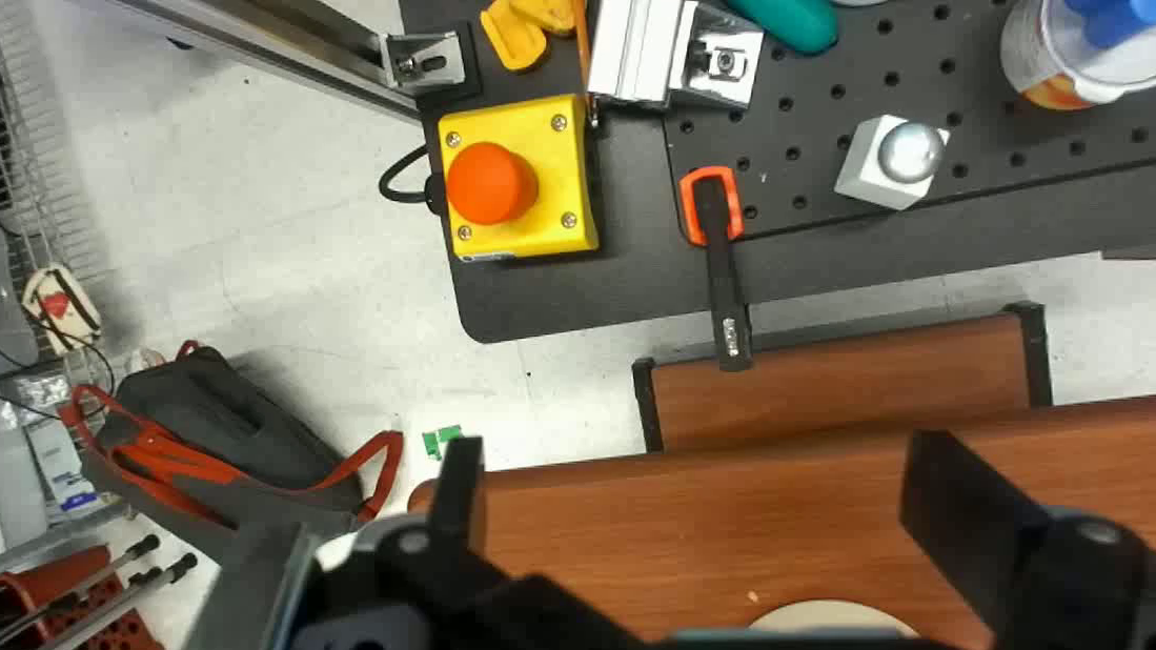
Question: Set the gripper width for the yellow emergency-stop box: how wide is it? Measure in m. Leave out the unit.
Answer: 0.075

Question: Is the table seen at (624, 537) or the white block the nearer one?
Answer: white block

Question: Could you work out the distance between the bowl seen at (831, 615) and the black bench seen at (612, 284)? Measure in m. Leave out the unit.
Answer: 0.219

